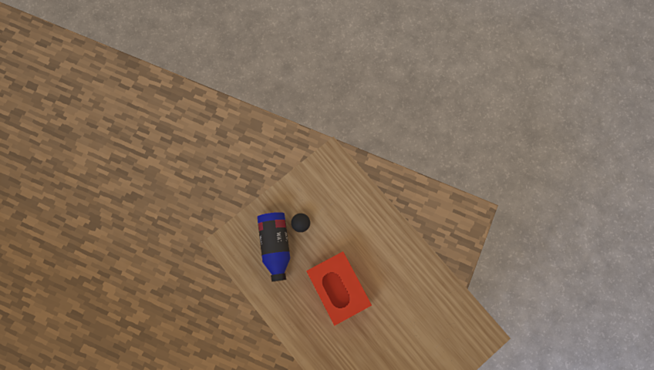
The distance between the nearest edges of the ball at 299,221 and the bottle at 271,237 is 10 millimetres.
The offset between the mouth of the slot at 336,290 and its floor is 25 millimetres.
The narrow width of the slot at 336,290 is 37 millimetres.
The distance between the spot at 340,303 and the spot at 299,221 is 180 millimetres.
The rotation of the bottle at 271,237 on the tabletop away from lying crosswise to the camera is 82°.
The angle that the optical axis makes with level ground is 78°.
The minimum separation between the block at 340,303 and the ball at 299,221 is 74 millimetres.
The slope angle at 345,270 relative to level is 0°.
